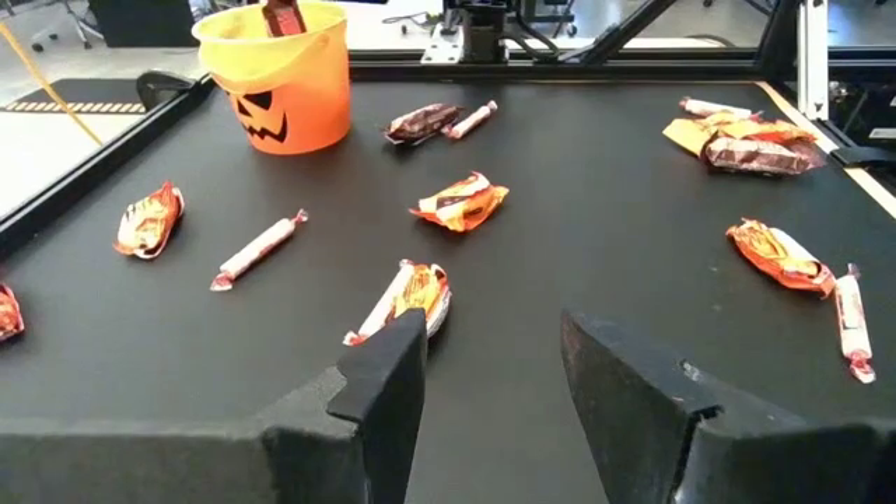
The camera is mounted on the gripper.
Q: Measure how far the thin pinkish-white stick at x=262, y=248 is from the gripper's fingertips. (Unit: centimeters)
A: 28.0 centimeters
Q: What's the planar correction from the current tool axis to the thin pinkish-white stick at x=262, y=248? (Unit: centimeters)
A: 15.4 centimeters to the left / 5.6 centimeters down
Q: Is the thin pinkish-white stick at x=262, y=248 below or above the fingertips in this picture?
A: above
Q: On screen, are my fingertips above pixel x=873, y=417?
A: yes
